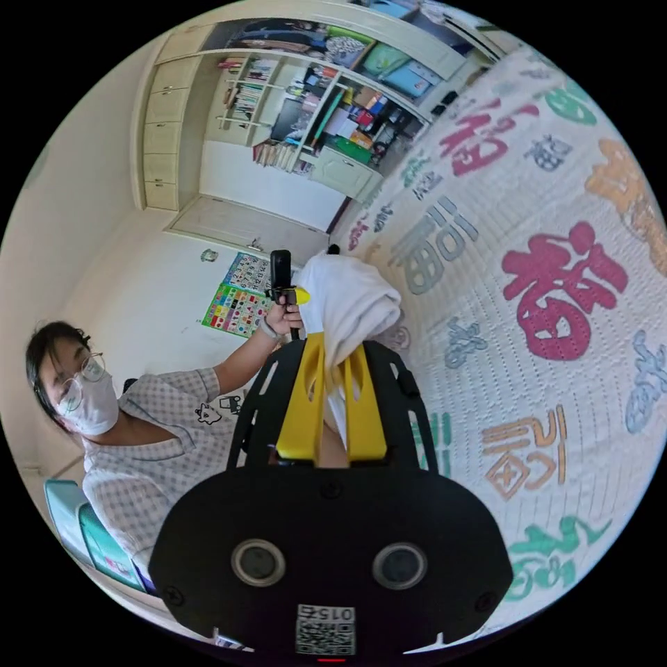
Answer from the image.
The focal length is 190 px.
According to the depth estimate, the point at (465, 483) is 0.12 metres from the camera.
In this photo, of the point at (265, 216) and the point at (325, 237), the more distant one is the point at (325, 237).
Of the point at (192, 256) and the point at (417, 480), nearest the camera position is the point at (417, 480).
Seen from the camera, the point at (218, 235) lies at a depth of 1.83 metres.
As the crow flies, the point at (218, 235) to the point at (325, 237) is 1.50 metres.
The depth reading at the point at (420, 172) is 0.30 metres.
